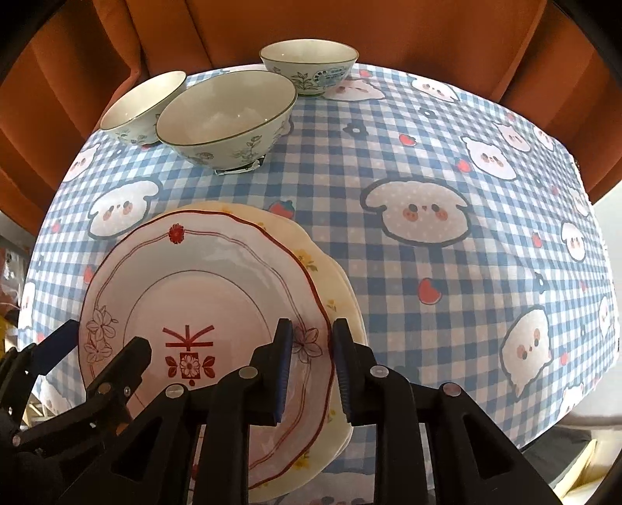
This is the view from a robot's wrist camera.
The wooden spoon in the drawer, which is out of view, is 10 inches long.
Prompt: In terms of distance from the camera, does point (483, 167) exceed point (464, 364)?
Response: Yes

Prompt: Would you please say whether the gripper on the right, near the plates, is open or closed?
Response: The gripper is open, with a gap between its two black fingers.

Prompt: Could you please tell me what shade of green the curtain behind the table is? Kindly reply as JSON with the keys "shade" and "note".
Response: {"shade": null, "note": "The curtain is not green; it is a rusty orange-brown."}

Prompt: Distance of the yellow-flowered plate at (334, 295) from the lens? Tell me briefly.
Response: It's 0.132 meters away.

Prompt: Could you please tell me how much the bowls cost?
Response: Sorry, the photo can't show that.

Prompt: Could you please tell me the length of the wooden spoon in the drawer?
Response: The wooden spoon is 10 inches long, according to the information given.

